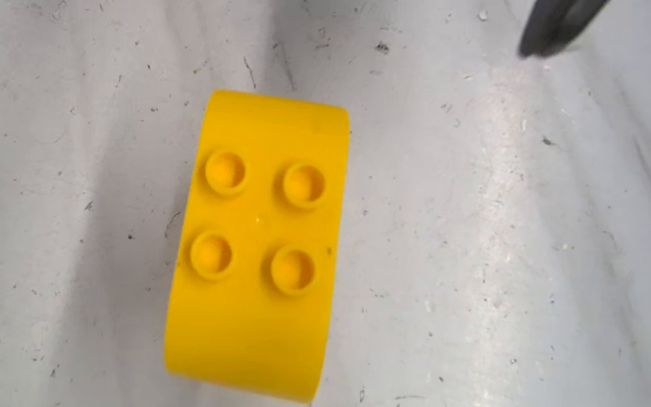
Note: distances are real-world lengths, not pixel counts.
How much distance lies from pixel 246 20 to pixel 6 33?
10.1 centimetres

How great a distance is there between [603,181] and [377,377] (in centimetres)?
10.6

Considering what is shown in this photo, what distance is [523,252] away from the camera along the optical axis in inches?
8.50

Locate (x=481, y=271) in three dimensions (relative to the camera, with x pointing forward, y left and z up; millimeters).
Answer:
(212, -51, -21)

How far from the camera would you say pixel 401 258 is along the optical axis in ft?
0.682

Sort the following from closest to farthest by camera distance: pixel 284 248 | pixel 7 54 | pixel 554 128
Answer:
pixel 284 248
pixel 7 54
pixel 554 128

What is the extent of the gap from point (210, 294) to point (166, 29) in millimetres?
135

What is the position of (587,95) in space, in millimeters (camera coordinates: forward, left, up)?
(230, -95, 40)

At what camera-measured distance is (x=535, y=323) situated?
0.212 m

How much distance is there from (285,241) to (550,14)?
2.54 inches

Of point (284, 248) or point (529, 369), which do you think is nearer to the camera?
point (284, 248)

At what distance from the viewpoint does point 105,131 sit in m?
0.196

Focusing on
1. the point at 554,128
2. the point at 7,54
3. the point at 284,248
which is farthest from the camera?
the point at 554,128

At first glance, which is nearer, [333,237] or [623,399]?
[333,237]

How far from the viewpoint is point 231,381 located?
11.5 cm

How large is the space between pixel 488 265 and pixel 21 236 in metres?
0.170

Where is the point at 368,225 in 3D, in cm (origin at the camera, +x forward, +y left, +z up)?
(20.8, -1.3, -0.6)

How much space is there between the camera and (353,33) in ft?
0.720

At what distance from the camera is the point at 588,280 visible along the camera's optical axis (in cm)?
21.8

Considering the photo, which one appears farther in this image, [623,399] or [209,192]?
[623,399]

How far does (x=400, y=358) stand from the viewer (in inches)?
7.96

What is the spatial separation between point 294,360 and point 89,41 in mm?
155

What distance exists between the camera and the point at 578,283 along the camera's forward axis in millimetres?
217
